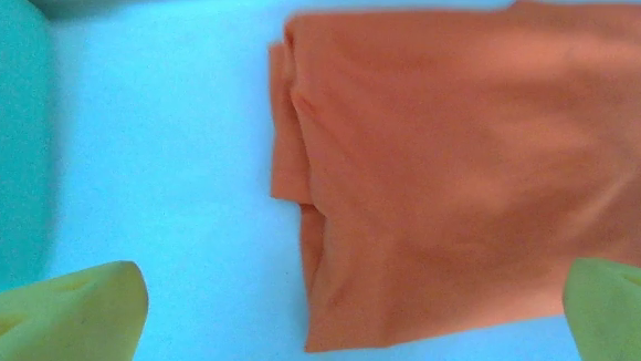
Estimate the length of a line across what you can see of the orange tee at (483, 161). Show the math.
Physical span ~ 18.6 cm
Opposite edges: (472, 11), (496, 324)
Span in the image = sqrt((496 - 472)**2 + (324 - 11)**2) = 314 px
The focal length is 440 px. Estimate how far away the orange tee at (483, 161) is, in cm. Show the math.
Depth = focal length * physical span / span in the image = 440 * 18.6 / 314 = 26.1 cm
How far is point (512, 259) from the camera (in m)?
0.255
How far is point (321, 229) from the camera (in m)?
0.269
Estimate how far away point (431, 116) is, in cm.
26.4
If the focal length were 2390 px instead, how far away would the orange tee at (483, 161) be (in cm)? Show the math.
Depth = focal length * physical span / span in the image = 2390 * 18.6 / 314 = 141.6 cm
